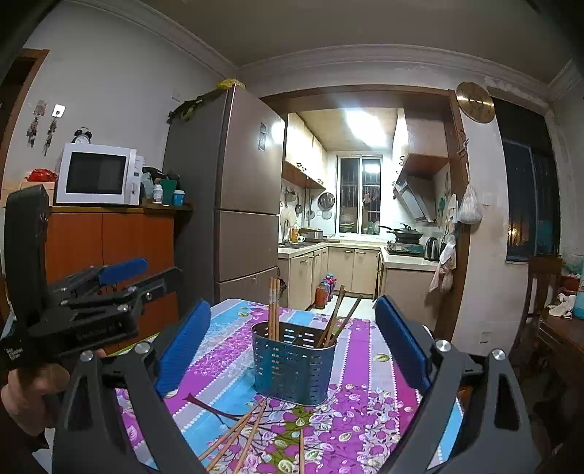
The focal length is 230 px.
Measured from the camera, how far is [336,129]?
2707 millimetres

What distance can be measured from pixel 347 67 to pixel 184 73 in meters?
1.279

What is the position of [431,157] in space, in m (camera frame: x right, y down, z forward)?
(1.131, -0.686, 1.478)

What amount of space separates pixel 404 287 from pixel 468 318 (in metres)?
0.589

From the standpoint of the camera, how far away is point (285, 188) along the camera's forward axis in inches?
119.80

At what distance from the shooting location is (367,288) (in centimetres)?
308.9

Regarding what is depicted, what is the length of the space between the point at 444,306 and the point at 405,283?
38.3cm

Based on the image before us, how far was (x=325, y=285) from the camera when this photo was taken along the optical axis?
287.1 centimetres

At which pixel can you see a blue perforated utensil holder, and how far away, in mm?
(294, 363), 328 mm

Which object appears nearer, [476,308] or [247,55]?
[476,308]

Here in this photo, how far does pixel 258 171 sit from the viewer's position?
123.3 cm

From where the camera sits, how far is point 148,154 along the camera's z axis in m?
1.137

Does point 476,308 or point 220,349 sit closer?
point 220,349

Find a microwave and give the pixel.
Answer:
[97,174]

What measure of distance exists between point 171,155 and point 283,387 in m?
1.425

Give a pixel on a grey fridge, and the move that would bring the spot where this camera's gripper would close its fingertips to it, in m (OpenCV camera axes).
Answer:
[234, 204], offset (-0.294, -0.219, 0.950)

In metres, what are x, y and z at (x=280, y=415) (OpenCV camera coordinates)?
(-0.022, 0.305, 0.305)

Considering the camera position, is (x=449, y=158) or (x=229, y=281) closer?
(x=229, y=281)

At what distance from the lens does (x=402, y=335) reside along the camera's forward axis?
3.20 inches

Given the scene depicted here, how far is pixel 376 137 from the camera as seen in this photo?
9.080ft

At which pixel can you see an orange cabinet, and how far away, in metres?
(110, 248), 0.695 metres
